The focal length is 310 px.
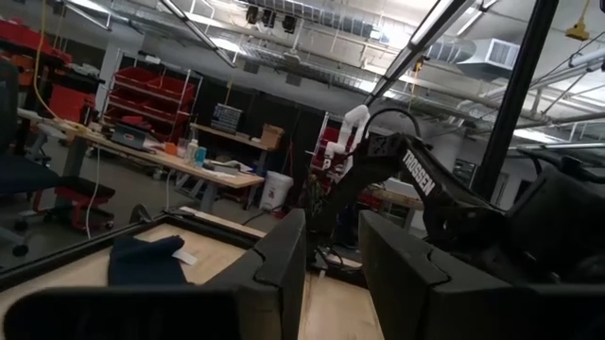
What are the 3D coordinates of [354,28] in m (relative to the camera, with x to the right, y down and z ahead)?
(0.575, -1.683, 3.553)

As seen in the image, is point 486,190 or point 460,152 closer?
point 486,190

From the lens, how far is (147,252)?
0.547 metres

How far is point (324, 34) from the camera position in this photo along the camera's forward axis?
4349mm

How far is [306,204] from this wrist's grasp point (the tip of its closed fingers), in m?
0.639

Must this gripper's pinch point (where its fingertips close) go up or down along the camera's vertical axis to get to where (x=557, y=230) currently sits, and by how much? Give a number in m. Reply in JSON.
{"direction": "down", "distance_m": 0.025}

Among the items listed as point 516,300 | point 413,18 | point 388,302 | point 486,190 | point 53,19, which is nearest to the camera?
point 516,300

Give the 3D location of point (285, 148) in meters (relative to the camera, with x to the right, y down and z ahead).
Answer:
(-0.291, -0.376, 4.753)

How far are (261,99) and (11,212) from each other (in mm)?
3278

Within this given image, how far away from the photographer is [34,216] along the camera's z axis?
233.7 centimetres

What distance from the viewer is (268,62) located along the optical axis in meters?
5.154

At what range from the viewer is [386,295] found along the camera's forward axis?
3.17 inches

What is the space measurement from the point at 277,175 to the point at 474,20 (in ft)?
9.806

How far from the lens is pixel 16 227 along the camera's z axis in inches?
85.48

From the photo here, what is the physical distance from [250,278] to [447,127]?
5.641 m

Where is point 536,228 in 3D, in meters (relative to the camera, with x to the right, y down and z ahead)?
(0.187, 0.044, 0.244)

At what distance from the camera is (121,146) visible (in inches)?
84.78

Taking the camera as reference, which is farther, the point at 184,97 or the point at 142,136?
the point at 184,97

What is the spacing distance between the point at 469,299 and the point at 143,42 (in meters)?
6.199

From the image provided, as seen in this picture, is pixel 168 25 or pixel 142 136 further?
pixel 168 25

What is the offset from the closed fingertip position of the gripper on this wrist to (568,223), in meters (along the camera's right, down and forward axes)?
(0.188, 0.019, 0.117)

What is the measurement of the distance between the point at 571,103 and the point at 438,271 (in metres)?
5.011

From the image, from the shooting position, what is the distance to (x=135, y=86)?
4766mm

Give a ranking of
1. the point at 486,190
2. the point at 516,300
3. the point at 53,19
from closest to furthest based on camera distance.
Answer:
the point at 516,300
the point at 486,190
the point at 53,19

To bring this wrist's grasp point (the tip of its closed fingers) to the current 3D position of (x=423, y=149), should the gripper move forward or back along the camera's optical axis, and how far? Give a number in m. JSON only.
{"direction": "forward", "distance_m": 0.337}

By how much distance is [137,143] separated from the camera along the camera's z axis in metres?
2.233

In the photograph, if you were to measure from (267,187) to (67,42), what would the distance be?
4086 millimetres
